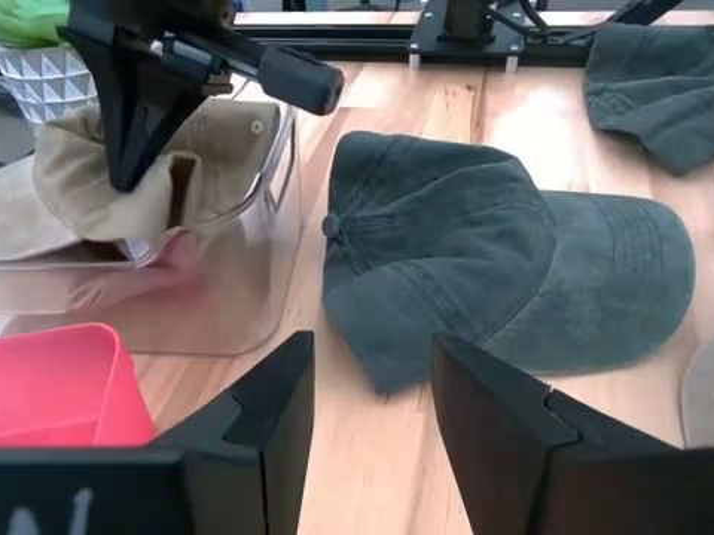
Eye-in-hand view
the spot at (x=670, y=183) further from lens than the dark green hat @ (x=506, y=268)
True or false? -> True
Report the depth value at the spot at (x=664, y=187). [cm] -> 37.6 centimetres
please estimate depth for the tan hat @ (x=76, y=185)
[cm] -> 25.3 centimetres
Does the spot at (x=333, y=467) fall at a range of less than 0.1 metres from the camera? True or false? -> False
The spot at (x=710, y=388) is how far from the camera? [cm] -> 25.1 centimetres
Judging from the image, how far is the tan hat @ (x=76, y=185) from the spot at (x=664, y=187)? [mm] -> 405 millimetres
